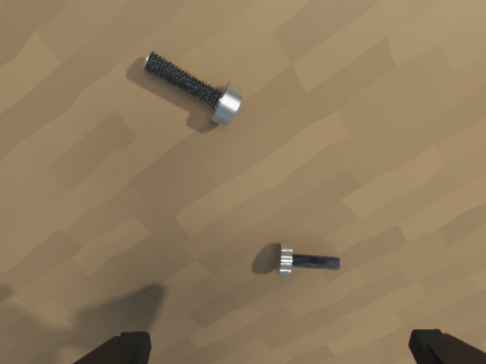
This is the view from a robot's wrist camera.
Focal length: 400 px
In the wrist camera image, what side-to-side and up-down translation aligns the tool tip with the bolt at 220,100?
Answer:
Left 0.020 m, up 0.043 m
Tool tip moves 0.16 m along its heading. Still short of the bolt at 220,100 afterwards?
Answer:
No
